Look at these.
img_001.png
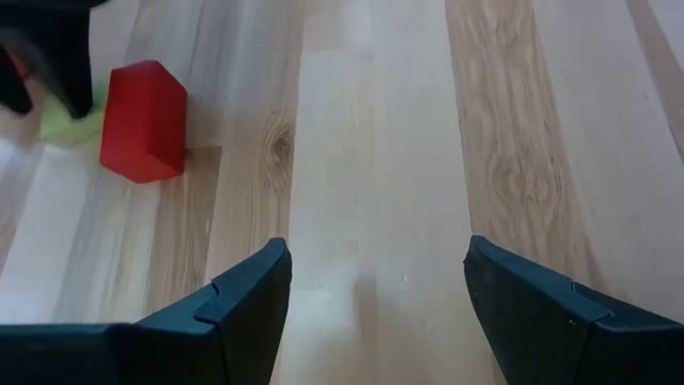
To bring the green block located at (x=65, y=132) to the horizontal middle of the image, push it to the right.
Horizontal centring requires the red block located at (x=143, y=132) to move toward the right.
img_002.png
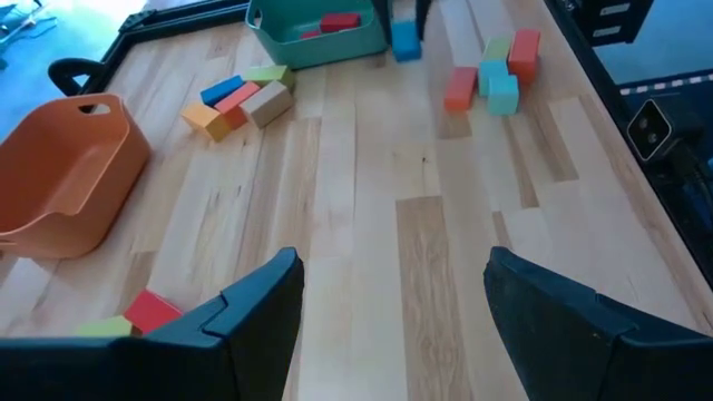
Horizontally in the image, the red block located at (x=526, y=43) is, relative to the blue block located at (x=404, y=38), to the right.
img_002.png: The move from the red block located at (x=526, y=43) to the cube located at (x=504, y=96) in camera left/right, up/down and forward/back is 4.1 centimeters left, 7.4 centimeters down and 3.5 centimeters back.
